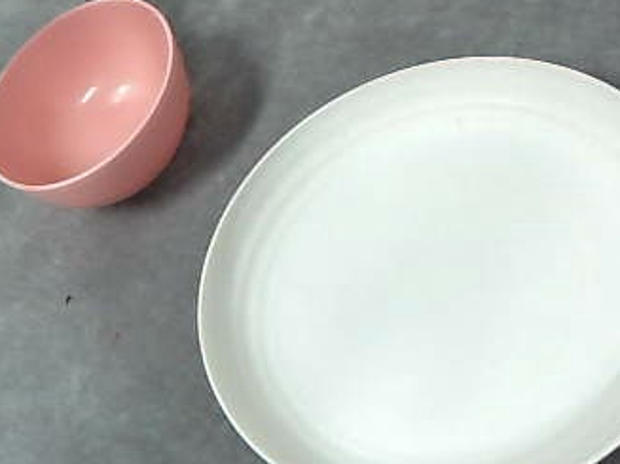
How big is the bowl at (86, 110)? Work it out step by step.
True size ≈ 12.1 cm
Opposite edges: (43, 200), (143, 0)
Size in pixels = √((143 − 43)² + (200 − 0)²) = 224 px
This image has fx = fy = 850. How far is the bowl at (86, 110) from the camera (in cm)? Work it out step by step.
Depth = focal length × true size ÷ size in pixels = 850 × 12.1 ÷ 224 = 45.9 cm
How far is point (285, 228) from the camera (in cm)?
40.2
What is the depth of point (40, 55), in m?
0.489
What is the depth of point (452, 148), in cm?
38.2
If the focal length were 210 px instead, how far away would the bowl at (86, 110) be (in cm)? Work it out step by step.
Depth = focal length × true size ÷ size in pixels = 210 × 12.1 ÷ 224 = 11.3 cm
